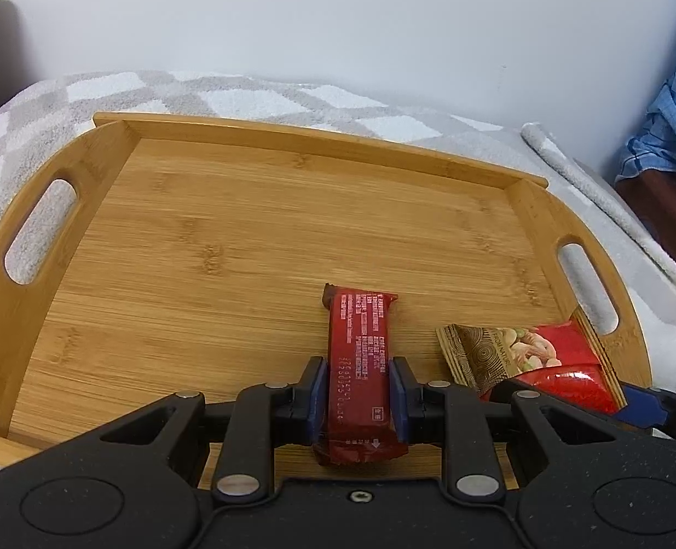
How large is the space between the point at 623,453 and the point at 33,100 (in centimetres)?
54.3

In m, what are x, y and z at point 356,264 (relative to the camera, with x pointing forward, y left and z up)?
(0.230, -0.010, 0.006)

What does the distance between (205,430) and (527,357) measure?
13.8 cm

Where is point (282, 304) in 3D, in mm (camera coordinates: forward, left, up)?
(203, 28, -15)

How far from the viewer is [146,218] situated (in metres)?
0.221

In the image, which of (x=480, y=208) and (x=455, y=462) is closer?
(x=455, y=462)

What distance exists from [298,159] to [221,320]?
0.145 metres

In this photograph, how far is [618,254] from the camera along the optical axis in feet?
1.085

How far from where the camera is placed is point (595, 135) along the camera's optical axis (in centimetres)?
53.2

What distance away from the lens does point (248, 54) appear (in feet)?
1.456

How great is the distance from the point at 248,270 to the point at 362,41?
37.0cm

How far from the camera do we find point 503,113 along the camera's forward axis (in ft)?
1.686

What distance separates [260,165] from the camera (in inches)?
10.77

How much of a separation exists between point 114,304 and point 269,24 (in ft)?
1.282

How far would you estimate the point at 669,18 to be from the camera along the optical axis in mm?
355

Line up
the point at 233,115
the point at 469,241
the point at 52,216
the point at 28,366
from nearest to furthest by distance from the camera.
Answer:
the point at 28,366 → the point at 52,216 → the point at 469,241 → the point at 233,115

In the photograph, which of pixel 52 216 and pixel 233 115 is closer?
pixel 52 216

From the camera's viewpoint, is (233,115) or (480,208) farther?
(233,115)

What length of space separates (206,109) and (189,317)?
24.1 centimetres

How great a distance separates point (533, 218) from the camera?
28.9 cm

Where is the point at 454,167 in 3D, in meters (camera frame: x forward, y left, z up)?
(0.307, -0.092, 0.085)

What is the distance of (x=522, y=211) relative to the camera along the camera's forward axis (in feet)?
0.983

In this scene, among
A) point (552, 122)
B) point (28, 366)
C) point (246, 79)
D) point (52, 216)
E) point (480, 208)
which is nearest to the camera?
point (28, 366)
